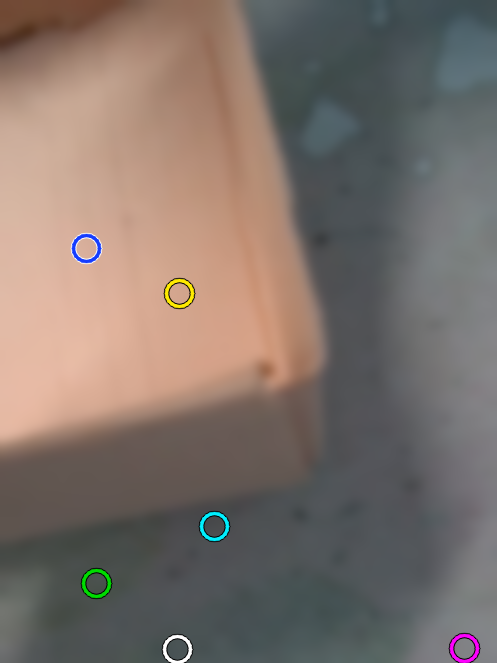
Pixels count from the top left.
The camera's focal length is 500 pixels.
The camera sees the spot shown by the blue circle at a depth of 5 in.
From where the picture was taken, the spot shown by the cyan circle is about 4 in away.
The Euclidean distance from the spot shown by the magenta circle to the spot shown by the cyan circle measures 2 in.
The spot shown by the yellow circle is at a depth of 5 in.
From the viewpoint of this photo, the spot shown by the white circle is 4 in away.
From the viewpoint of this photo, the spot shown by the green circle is 4 in away.
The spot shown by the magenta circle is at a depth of 4 in.
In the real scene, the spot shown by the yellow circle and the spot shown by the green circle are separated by 3 in, point to point.
